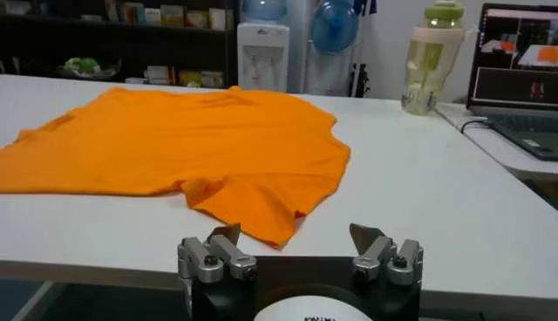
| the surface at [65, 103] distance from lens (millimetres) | 631 |
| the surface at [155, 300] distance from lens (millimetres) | 974 |
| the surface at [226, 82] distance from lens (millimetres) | 1918 |
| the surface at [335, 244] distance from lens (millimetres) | 307 |
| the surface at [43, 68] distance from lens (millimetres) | 1919 |
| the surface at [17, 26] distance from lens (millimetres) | 1959 |
